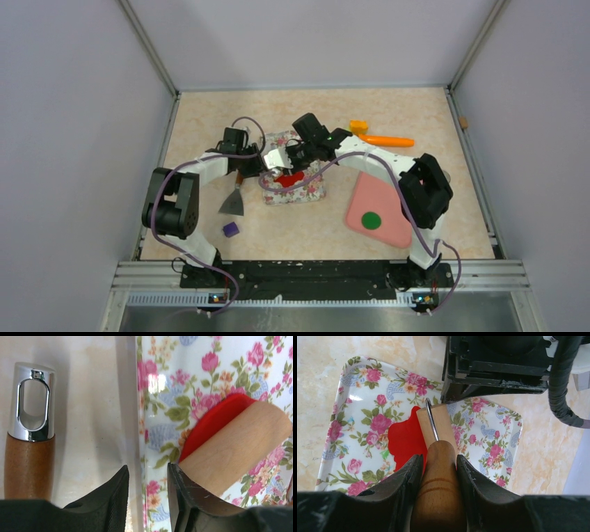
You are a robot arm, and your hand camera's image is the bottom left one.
Which side of the fingers is the roller @ 235,446 on, and how far over? I need it in centimetres. Round it. 6cm right
How far is it, along the gripper's heading, from the fingertips to the tray @ 140,416? I need it in centimetres. Round it. 3cm
Quick one: depth of the roller @ 235,446? I need it in centimetres. Round it. 15cm
